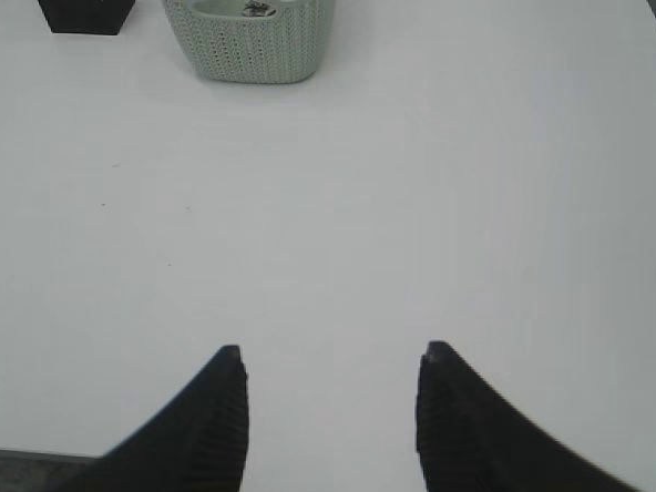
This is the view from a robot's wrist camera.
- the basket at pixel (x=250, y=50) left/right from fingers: 6.3 centimetres to the left
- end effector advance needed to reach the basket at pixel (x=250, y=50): 41.5 centimetres
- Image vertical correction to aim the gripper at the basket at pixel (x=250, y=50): Up
